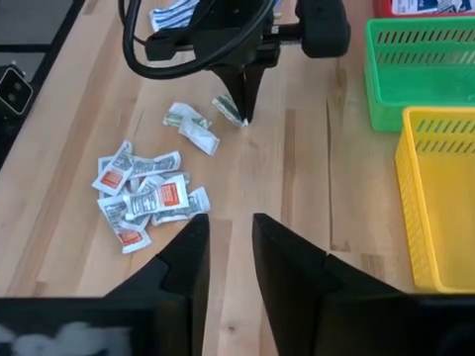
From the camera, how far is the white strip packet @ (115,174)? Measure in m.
~0.339 meters
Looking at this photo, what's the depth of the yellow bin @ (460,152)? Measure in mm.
~298 millimeters
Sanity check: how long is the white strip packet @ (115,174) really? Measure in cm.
~5.0 centimeters
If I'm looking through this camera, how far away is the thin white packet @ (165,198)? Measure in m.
~0.312 meters
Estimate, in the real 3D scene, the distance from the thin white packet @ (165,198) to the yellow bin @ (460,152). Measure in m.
~0.280 meters
